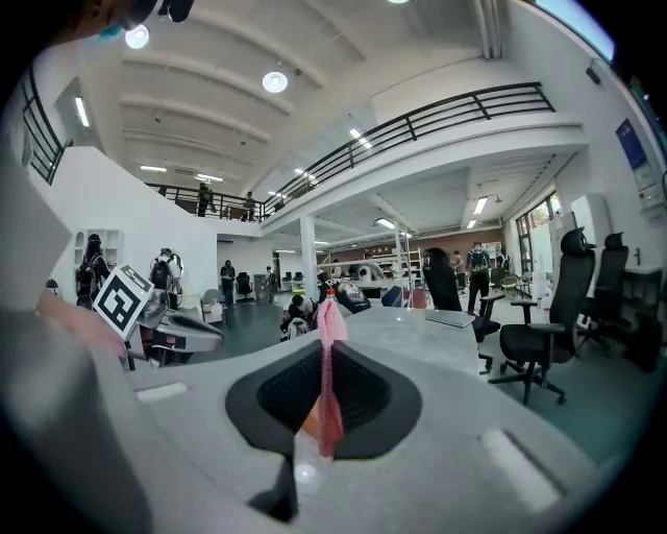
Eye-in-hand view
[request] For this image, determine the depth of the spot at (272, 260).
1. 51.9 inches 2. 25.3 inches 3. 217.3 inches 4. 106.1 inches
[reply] 3
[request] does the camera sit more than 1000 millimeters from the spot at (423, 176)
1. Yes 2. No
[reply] 1
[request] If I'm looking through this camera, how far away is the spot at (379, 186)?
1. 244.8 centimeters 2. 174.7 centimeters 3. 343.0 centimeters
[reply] 1
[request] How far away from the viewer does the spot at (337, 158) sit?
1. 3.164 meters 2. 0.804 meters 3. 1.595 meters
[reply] 1
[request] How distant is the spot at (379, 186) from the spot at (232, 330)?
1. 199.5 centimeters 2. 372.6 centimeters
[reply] 2
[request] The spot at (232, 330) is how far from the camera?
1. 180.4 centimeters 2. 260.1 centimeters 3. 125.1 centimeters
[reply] 2
